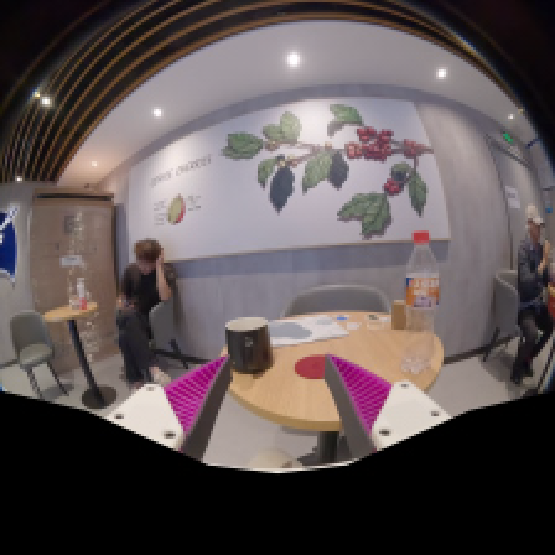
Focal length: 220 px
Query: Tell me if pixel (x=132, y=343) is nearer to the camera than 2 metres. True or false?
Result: True.
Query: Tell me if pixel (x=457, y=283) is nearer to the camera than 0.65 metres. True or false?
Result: False.
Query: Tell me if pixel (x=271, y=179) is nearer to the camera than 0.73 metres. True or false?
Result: False.
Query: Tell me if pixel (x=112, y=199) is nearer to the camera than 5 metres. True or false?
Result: True.
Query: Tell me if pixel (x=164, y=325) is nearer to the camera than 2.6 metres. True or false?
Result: True.
